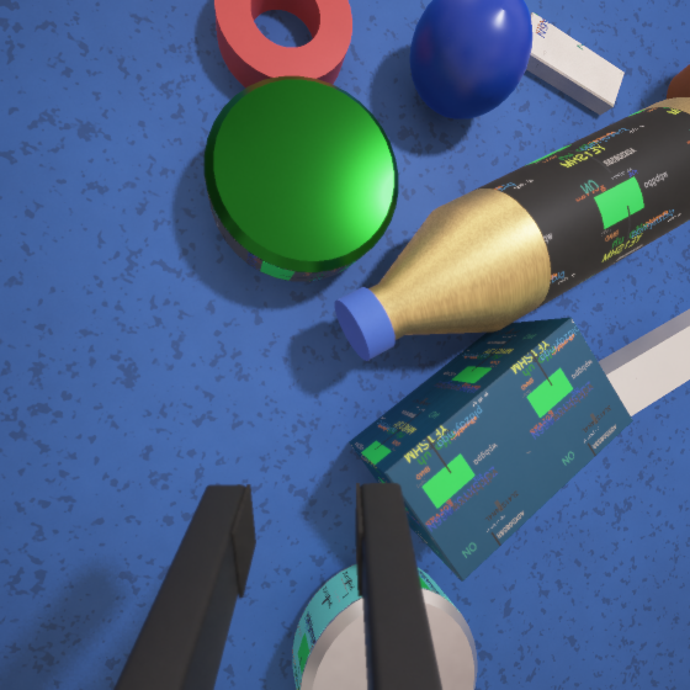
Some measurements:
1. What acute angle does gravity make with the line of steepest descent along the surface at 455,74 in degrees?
27
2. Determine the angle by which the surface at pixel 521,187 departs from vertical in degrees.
46
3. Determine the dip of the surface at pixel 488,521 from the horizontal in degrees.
0
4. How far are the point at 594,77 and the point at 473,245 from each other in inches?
6
